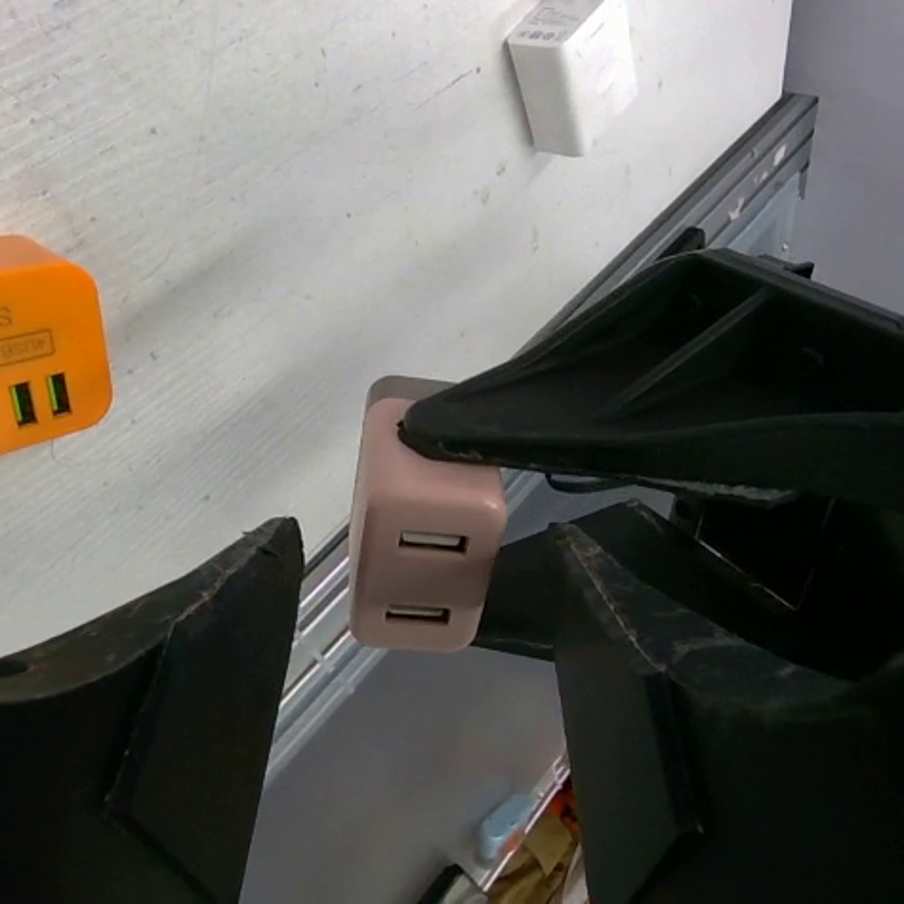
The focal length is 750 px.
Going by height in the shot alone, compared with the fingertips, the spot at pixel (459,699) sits lower.
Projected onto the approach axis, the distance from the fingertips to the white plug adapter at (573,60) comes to 25.0 centimeters.
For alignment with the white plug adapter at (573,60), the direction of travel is right.
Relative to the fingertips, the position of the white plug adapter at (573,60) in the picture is higher.
